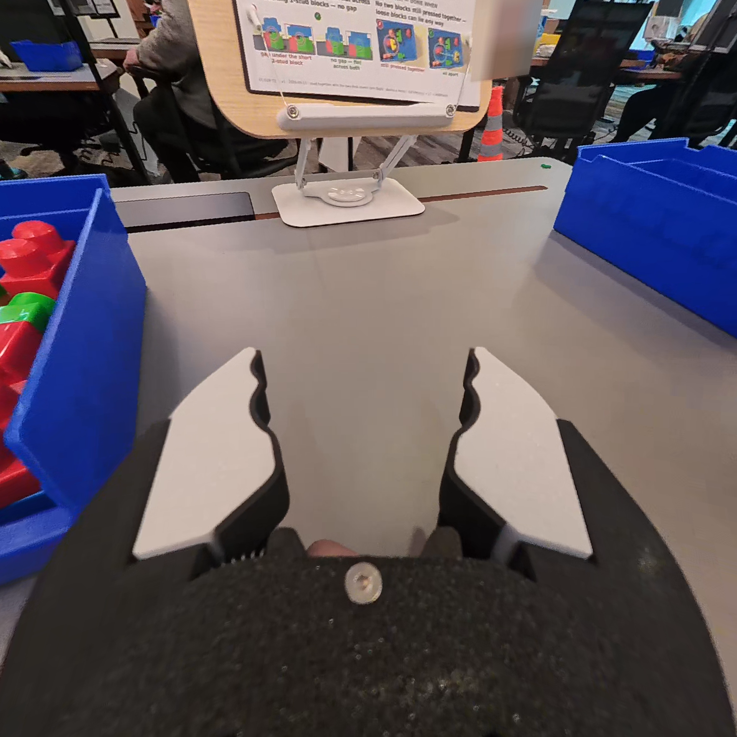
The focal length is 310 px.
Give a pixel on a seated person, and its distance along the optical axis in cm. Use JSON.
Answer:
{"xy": [171, 63], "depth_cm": 118.4}

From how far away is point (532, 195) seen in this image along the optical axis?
55.9 centimetres

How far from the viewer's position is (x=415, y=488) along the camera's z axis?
0.203 m

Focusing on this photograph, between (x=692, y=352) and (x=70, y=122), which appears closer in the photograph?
(x=692, y=352)

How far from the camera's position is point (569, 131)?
7.598 feet

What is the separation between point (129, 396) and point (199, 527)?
21.3 centimetres

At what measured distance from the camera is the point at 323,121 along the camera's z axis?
0.337 metres

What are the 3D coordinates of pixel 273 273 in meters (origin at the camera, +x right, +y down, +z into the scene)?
(-0.111, -0.112, 0.363)

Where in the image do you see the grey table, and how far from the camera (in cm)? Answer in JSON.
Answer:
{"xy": [359, 299], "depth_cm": 33.5}

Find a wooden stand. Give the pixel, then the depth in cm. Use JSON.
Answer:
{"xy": [342, 99], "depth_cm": 35.0}

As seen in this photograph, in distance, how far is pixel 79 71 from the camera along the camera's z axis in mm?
1665

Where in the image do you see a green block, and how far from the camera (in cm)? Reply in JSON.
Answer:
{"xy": [28, 309], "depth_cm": 20.4}

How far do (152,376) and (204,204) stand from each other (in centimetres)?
35.4

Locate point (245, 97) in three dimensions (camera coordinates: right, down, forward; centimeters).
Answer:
(-12.8, -28.3, 32.3)

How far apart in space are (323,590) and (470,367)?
88mm

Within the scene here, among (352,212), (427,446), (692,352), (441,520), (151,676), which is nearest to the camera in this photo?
(151,676)

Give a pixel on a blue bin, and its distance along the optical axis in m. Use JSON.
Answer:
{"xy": [87, 359], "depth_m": 0.168}

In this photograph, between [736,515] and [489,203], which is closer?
[736,515]

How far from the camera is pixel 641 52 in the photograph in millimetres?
2332

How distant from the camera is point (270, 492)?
0.225 feet

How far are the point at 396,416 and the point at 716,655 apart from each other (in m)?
0.195

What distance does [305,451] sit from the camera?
217 millimetres
